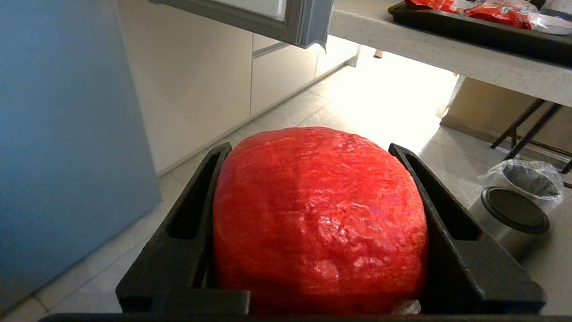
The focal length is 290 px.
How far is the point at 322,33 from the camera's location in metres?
0.44
